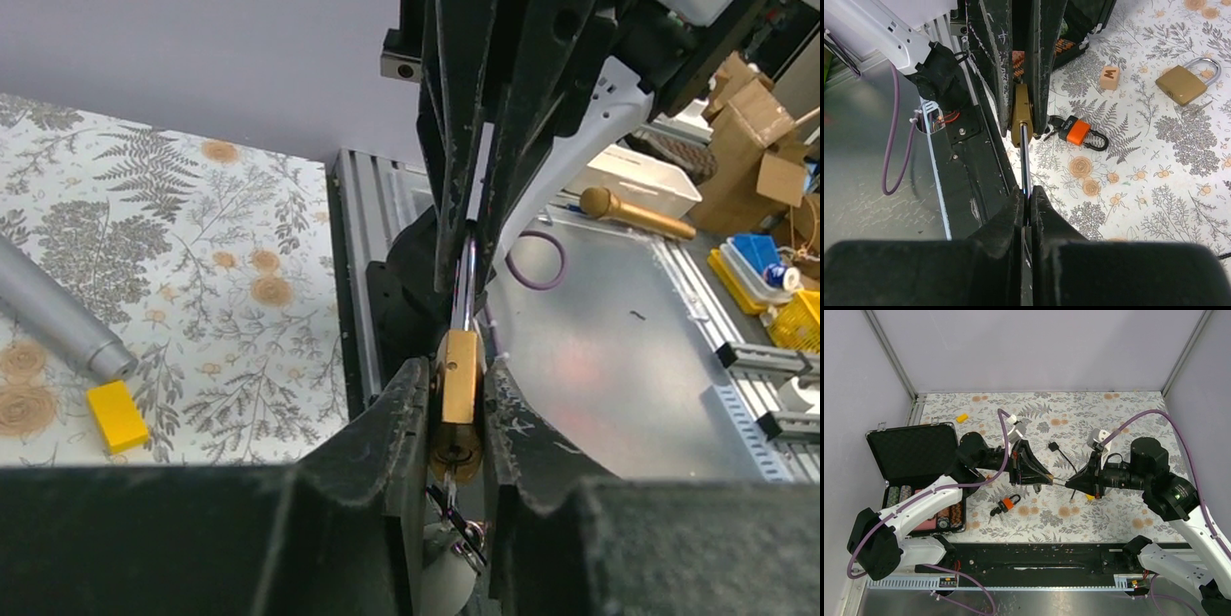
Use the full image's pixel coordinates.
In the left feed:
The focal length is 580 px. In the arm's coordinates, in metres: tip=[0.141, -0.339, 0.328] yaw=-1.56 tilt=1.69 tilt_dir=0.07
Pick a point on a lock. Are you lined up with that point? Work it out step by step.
Lock: at (458, 380)
Going straight down, the gripper lands at: (454, 372)
Offset right in the picture: about -0.004 m
Offset up in the picture: about -0.015 m
Picture right, in the arm's axes = (cos(yaw), sin(yaw)) = (cos(-1.56), sin(-1.56)) = (0.011, -1.000)
Picture up, in the arm's axes = (-sin(yaw), cos(yaw)) = (1.000, 0.011)
Move = offset right * picture right + offset up * picture up = -0.004 * (0.011, -1.000) + (-0.015) * (1.000, 0.011) = (-0.015, 0.004) m
Goal = tip + move = (0.141, -0.339) + (-0.015, 0.004) = (0.126, -0.335) m
Distance to move = sqrt((-0.015)^2 + 0.004^2) = 0.016 m
Lined up (within 0.02 m)? 0.016 < 0.02, so yes
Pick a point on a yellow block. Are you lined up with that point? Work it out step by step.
Yellow block: at (116, 414)
Going straight down, the gripper lands at: (454, 372)
Offset right in the picture: about -0.140 m
Offset up in the picture: about 0.148 m (measured in the arm's xy plane; from this camera angle, the point appears below the landing spot)
Picture right, in the arm's axes = (cos(yaw), sin(yaw)) = (cos(-1.56), sin(-1.56)) = (0.011, -1.000)
Picture up, in the arm's axes = (-sin(yaw), cos(yaw)) = (1.000, 0.011)
Move = offset right * picture right + offset up * picture up = -0.140 * (0.011, -1.000) + 0.148 * (1.000, 0.011) = (0.146, 0.142) m
Goal = tip + move = (0.141, -0.339) + (0.146, 0.142) = (0.287, -0.197) m
Distance to move = sqrt(0.146^2 + 0.142^2) = 0.204 m
Lined up (within 0.02 m)? 0.204 >= 0.02, so no
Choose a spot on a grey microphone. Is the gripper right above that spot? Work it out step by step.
Grey microphone: at (4, 273)
Going straight down, the gripper lands at: (454, 372)
Offset right in the picture: about -0.254 m
Offset up in the picture: about 0.229 m
Picture right, in the arm's axes = (cos(yaw), sin(yaw)) = (cos(-1.56), sin(-1.56)) = (0.011, -1.000)
Picture up, in the arm's axes = (-sin(yaw), cos(yaw)) = (1.000, 0.011)
Move = offset right * picture right + offset up * picture up = -0.254 * (0.011, -1.000) + 0.229 * (1.000, 0.011) = (0.226, 0.257) m
Goal = tip + move = (0.141, -0.339) + (0.226, 0.257) = (0.367, -0.082) m
Distance to move = sqrt(0.226^2 + 0.257^2) = 0.342 m
Lined up (within 0.02 m)? 0.342 >= 0.02, so no
